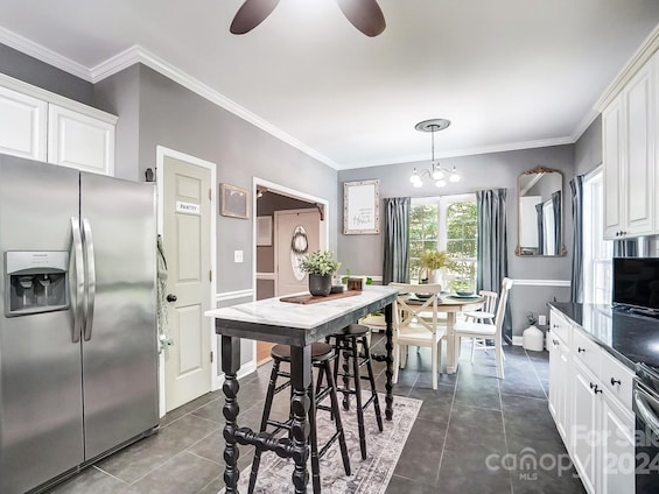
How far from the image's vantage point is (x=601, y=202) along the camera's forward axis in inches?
157

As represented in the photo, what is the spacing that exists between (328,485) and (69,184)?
7.48ft

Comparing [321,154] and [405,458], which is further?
[321,154]

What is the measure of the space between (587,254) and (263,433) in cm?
439

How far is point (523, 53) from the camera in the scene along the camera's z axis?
8.67 feet

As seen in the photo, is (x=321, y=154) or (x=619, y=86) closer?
(x=619, y=86)

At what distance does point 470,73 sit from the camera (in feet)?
9.68

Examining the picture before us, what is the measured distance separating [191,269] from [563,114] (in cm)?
429

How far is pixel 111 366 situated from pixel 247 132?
2.64m

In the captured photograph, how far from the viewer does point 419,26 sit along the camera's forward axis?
7.61 feet

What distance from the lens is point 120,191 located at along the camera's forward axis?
217cm

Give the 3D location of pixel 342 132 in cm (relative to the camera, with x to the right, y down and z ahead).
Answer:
(16, -148, 435)

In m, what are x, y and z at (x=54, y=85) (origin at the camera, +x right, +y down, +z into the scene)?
(-2.14, -1.26, 2.55)

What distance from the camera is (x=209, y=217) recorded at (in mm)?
3171

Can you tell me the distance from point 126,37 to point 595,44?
3.44 meters

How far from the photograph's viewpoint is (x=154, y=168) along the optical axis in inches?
103

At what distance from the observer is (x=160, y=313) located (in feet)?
8.23

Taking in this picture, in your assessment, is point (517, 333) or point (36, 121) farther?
point (517, 333)

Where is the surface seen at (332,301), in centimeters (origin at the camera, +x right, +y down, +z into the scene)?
(2, 32, 198)

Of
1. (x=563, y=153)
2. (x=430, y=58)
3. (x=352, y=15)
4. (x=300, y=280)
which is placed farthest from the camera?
(x=300, y=280)

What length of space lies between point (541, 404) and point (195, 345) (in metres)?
3.04

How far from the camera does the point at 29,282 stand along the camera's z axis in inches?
69.9

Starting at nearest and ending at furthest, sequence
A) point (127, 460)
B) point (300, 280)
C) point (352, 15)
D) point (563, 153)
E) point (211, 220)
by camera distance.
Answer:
point (352, 15) → point (127, 460) → point (211, 220) → point (563, 153) → point (300, 280)
